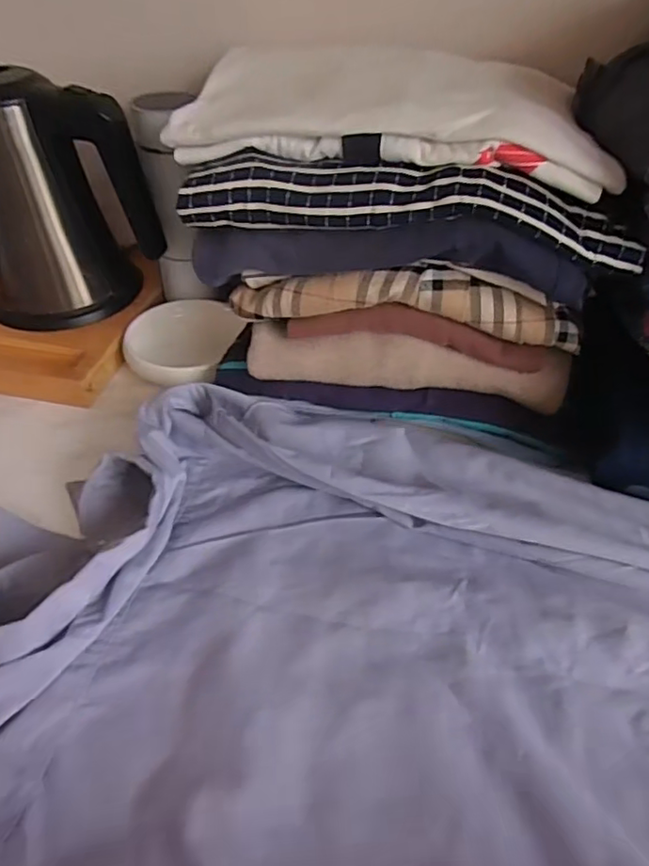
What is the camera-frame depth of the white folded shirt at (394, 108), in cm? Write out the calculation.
Opposite edges: (161, 131), (624, 175)
Real size across the line of sight ≈ 32.5 cm
Apparent size = √((624 - 161)² + (175 - 131)²) = 465 px
Focal length ≈ 590 px
Depth = focal length · real size / apparent size = 590 · 32.5 / 465 = 41.2 cm
